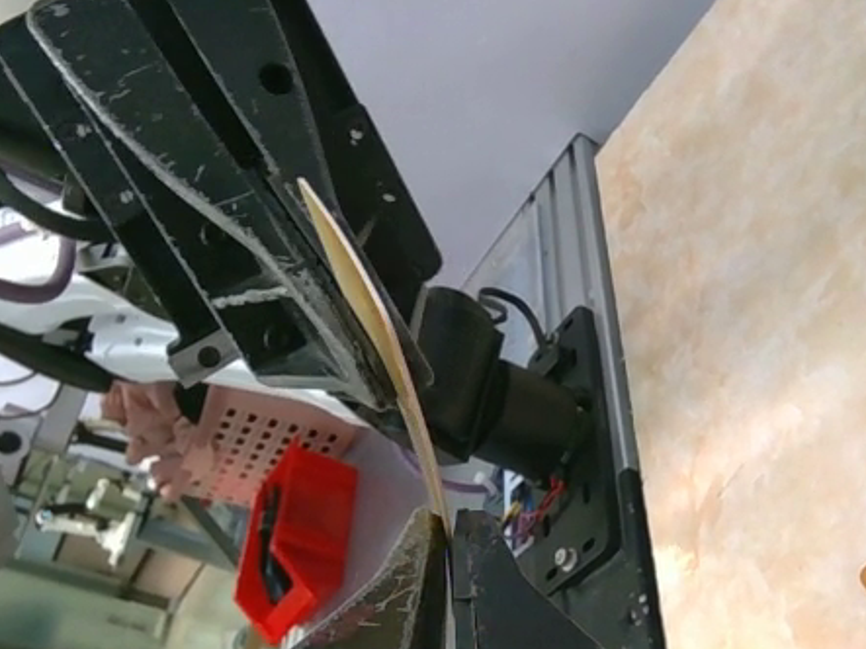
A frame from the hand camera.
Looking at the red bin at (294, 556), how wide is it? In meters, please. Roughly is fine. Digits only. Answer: 0.10
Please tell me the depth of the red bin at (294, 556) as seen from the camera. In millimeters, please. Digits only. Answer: 795
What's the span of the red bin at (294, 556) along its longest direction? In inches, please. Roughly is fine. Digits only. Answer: 8
